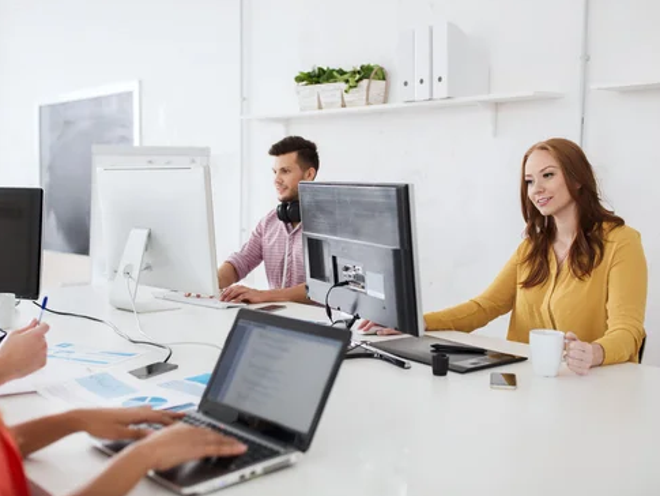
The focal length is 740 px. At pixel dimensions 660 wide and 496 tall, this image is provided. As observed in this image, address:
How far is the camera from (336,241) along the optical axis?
190 cm

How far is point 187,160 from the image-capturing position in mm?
3357

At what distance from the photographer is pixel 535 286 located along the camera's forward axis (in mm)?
2217

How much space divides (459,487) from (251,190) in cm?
348

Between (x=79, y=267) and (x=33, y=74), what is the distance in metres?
1.76

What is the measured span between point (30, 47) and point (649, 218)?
5250mm

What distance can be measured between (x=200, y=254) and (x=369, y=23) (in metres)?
1.87

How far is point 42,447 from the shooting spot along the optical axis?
3.76ft

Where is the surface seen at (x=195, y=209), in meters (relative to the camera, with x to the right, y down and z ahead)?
(-0.41, -0.12, 2.26)

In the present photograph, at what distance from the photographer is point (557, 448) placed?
1209 millimetres

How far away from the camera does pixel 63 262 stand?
19.4ft

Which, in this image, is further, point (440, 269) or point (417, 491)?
point (440, 269)

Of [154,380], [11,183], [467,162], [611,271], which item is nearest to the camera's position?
[154,380]

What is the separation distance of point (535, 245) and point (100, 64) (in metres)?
4.12

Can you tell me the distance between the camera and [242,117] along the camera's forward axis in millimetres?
4179

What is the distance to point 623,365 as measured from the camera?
5.81 feet

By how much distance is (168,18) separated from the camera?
15.8ft

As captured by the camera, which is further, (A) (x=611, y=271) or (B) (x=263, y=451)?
(A) (x=611, y=271)

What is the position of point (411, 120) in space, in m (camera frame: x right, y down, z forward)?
(0.39, -0.60, 3.52)

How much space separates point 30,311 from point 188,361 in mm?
958

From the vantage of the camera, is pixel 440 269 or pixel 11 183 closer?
pixel 440 269

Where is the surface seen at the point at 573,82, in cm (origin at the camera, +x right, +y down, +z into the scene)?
(95, -65, 293)

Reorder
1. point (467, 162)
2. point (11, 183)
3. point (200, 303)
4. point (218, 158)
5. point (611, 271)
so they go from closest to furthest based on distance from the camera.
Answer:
1. point (611, 271)
2. point (200, 303)
3. point (467, 162)
4. point (218, 158)
5. point (11, 183)
